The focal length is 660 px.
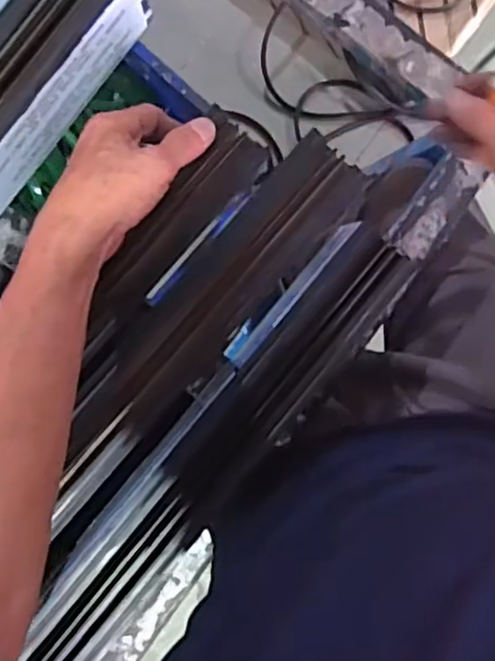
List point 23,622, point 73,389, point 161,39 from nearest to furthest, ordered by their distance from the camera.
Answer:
point 23,622, point 73,389, point 161,39

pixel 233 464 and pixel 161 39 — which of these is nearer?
pixel 233 464

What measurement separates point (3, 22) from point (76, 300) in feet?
0.727

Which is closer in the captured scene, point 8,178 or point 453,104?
point 453,104

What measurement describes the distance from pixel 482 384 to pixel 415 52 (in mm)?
301

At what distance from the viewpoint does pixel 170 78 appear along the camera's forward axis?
3.028 feet

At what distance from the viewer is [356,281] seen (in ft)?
1.570

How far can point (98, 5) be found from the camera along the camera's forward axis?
460 mm

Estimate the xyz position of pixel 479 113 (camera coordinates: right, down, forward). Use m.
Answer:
(0.156, -0.146, 0.420)

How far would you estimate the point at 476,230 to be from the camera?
0.628 m

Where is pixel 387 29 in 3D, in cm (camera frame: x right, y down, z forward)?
(12.5, -27.0, 56.0)

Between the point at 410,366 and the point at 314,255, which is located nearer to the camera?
the point at 314,255

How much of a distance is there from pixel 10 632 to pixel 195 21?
130.0cm

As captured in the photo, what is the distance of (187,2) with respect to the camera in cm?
136.3

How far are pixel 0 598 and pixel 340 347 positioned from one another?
26.1 centimetres

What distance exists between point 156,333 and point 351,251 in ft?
0.500

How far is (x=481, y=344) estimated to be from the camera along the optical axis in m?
0.575

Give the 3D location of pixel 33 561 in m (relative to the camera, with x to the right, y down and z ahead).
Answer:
(-0.108, 0.116, 0.368)

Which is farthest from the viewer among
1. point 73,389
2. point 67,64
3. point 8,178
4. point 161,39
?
point 161,39

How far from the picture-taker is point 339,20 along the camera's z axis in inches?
22.04

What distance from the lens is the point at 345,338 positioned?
48.8 centimetres

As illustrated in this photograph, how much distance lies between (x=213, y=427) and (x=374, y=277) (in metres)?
0.159

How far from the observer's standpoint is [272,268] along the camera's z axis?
48.7 cm
